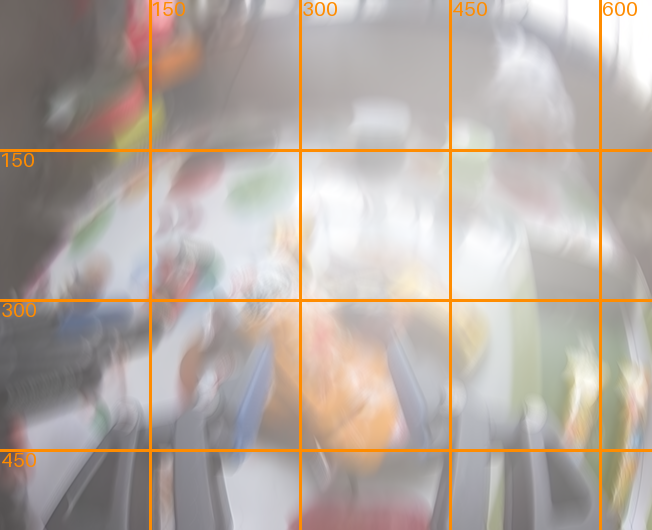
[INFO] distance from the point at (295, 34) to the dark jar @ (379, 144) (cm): 39.9
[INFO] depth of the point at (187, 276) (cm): 20.8
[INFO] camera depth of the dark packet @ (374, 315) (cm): 16.2
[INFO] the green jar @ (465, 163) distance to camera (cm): 25.0
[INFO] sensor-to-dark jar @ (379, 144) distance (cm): 31.3
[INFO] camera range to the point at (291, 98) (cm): 55.2
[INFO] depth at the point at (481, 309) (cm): 18.5
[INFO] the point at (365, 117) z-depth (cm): 31.0
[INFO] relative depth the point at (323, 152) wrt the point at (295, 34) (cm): -8.3
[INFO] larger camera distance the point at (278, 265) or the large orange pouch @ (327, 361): point at (278, 265)
